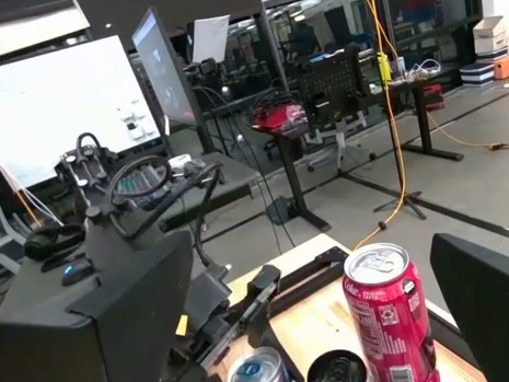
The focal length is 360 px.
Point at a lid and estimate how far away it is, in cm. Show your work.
Position in the image: (376, 265)
Endpoints: (345, 267), (409, 260)
Apparent size = sqrt((409 - 345)^2 + (267 - 260)^2) = 64 px
True size ≈ 5.2 cm
Distance from the camera = focal length * true size / apparent size = 360 * 5.2 / 64 = 29.2 cm
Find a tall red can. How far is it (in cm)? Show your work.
Position in the image: (383, 290)
Endpoints: (356, 325), (426, 307)
Apparent size = sqrt((426 - 356)^2 + (325 - 307)^2) = 72 px
True size ≈ 5.9 cm
Distance from the camera = focal length * true size / apparent size = 360 * 5.9 / 72 = 29.5 cm
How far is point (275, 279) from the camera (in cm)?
37.7
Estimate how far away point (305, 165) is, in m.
3.887
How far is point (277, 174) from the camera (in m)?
3.895
